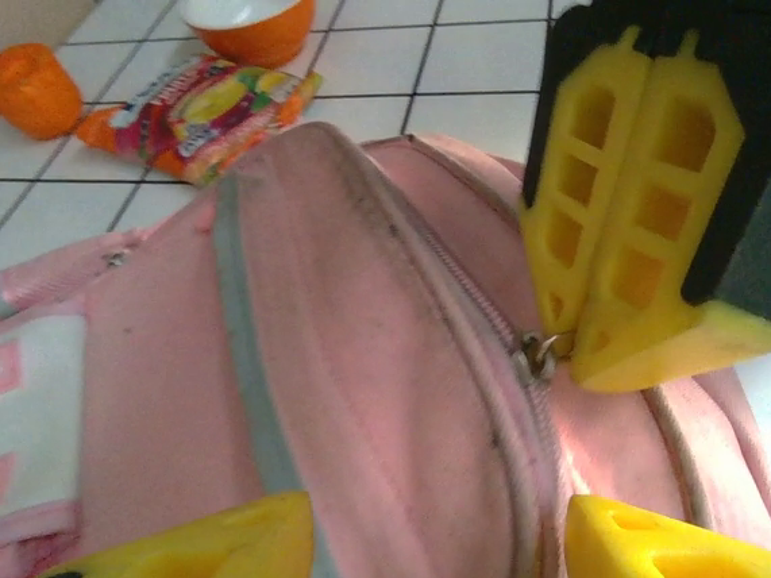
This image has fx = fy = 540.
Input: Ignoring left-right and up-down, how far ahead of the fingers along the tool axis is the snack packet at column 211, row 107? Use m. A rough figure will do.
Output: Along the gripper's pointing direction, the snack packet at column 211, row 107 lies ahead of the fingertips by 0.35 metres.
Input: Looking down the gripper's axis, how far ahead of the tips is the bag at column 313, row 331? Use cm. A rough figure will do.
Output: The forward offset of the bag at column 313, row 331 from the gripper's fingertips along the tool axis is 5 centimetres.
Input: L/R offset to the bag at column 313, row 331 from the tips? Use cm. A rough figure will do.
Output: In the left-right direction, the bag at column 313, row 331 is displaced from the claw by 3 centimetres left.
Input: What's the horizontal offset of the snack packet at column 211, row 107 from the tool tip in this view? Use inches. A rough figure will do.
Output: Laterally, the snack packet at column 211, row 107 lies away from the gripper tips by 7 inches left.
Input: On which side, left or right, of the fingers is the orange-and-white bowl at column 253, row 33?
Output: To center on the orange-and-white bowl at column 253, row 33, the arm must translate left.
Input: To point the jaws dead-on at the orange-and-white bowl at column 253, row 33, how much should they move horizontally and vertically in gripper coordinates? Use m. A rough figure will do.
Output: The in-plane displacement from the gripper axis to the orange-and-white bowl at column 253, row 33 amounts to 0.14 metres left and 0.09 metres up.
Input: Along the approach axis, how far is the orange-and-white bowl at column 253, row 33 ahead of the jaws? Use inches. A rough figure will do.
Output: Along where the gripper points, the separation between its tips and the orange-and-white bowl at column 253, row 33 is 16 inches.
